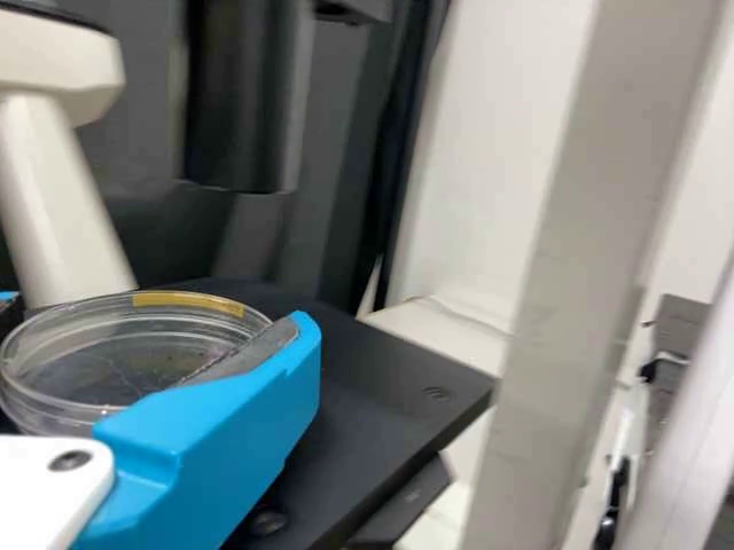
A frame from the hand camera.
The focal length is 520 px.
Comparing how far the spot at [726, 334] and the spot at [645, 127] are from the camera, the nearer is the spot at [645, 127].
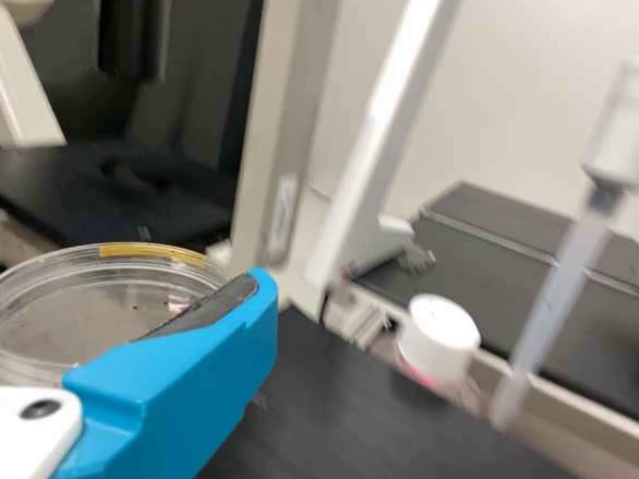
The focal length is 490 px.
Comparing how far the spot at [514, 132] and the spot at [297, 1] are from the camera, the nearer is the spot at [297, 1].
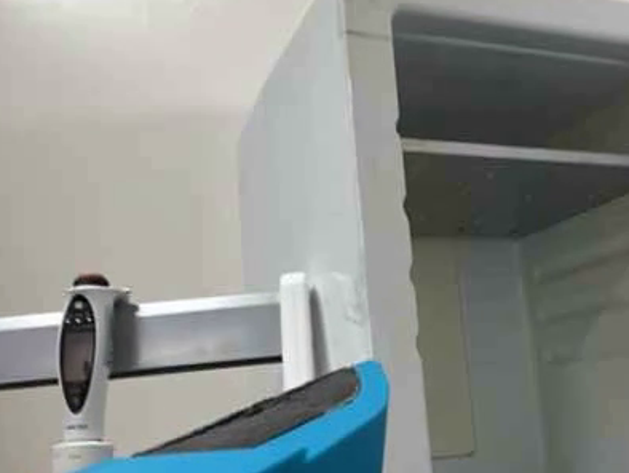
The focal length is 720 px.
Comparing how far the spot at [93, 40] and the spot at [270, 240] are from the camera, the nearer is the spot at [270, 240].
